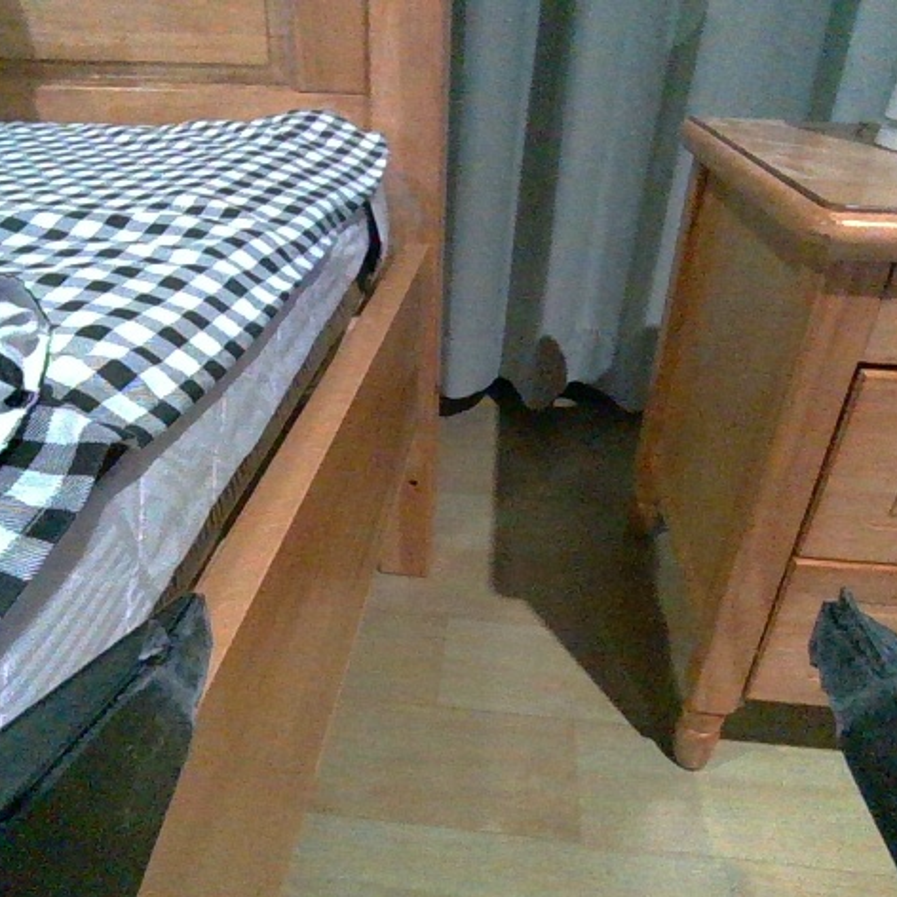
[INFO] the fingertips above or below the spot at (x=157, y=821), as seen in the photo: Above
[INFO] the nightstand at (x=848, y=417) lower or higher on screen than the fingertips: Higher
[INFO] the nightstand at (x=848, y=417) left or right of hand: Right
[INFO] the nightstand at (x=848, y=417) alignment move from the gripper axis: Right 24.4 centimeters, down 13.7 centimeters
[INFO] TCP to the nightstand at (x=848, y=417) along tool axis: 34.1 centimeters
